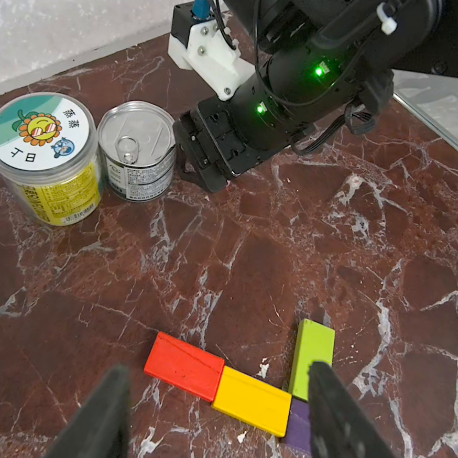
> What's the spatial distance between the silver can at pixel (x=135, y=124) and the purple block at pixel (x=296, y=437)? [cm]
Just about 28.5 centimeters.
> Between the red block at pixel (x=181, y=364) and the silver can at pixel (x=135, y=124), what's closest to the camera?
The red block is closer to the camera.
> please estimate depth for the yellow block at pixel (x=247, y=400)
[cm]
28.0 centimeters from the camera.
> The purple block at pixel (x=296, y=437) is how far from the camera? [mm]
The depth is 273 millimeters.
